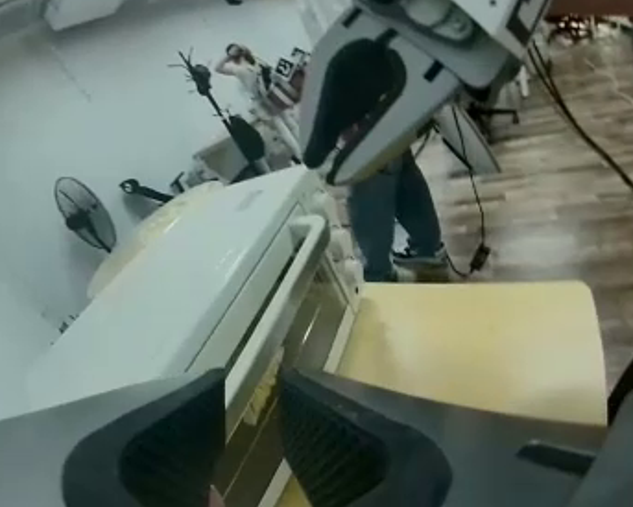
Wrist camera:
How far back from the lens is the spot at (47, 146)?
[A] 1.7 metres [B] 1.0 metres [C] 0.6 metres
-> A
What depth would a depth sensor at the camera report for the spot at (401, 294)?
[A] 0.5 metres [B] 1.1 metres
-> A
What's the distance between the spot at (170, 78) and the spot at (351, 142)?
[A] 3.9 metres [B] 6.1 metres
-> A
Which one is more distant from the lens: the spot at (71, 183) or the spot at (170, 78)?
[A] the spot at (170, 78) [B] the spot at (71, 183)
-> A
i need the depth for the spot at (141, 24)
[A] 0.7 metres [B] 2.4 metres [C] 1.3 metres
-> B
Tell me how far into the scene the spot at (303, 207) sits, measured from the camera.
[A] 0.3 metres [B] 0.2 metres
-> A
